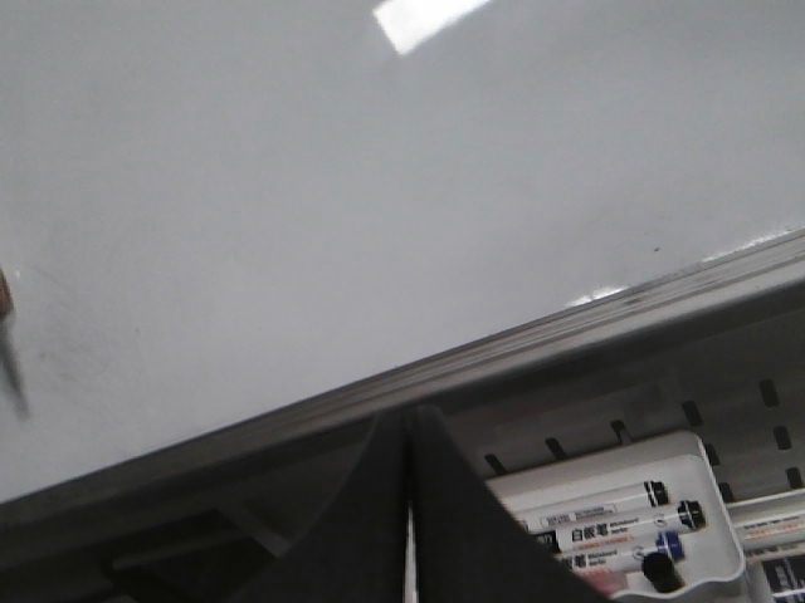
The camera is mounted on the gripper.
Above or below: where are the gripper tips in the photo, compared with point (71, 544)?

The gripper tips appear above point (71, 544) in the photo.

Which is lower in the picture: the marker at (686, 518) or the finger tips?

The marker at (686, 518) is lower in the picture.

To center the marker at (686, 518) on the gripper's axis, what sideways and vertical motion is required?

Go 154 mm to the right and 166 mm down.

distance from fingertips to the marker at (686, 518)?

My estimate: 285 mm.

